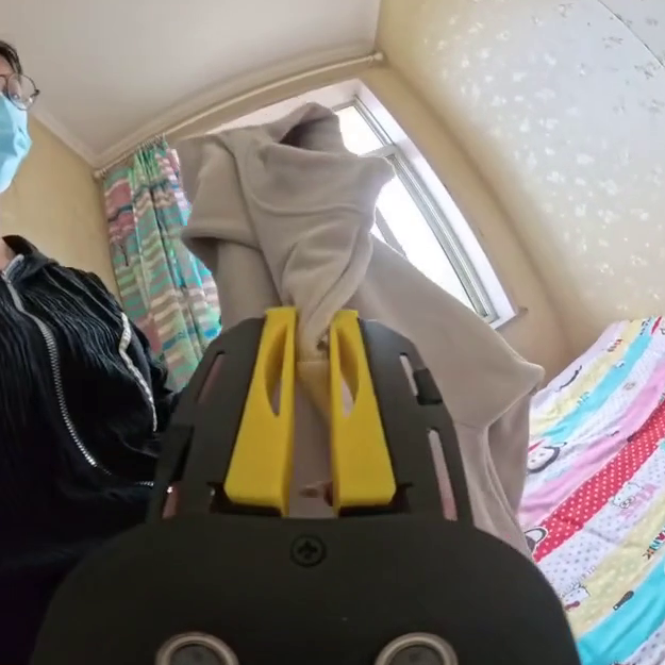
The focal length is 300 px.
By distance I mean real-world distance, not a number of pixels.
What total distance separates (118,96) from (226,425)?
8.642 ft

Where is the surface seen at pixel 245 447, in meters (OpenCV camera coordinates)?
(-0.021, 0.028, 0.068)

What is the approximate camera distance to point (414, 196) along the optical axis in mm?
2052

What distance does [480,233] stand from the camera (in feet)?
5.732

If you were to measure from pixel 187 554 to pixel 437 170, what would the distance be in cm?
221.5

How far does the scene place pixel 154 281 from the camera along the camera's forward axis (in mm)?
1484

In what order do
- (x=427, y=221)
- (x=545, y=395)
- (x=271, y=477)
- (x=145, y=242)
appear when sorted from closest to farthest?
(x=271, y=477), (x=545, y=395), (x=145, y=242), (x=427, y=221)

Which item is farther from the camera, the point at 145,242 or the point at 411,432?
the point at 145,242

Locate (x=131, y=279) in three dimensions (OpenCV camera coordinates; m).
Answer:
(-1.290, -0.336, 1.628)

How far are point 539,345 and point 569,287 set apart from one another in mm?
401

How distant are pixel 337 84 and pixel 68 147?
86.36 inches

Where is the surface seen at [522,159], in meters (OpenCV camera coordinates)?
(1.125, -0.975, 1.360)

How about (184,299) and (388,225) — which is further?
(388,225)

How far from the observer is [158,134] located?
5.713 feet

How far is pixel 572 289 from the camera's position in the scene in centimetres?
146.5

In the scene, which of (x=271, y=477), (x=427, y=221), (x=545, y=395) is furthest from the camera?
(x=427, y=221)

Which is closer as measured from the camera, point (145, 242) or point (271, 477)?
point (271, 477)

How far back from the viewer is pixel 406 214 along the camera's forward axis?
81.55 inches

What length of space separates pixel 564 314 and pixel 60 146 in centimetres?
375.2

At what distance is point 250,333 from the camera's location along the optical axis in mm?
99

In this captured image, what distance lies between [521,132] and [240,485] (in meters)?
1.965

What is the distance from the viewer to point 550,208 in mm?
1362

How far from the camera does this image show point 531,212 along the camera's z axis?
151.9 cm
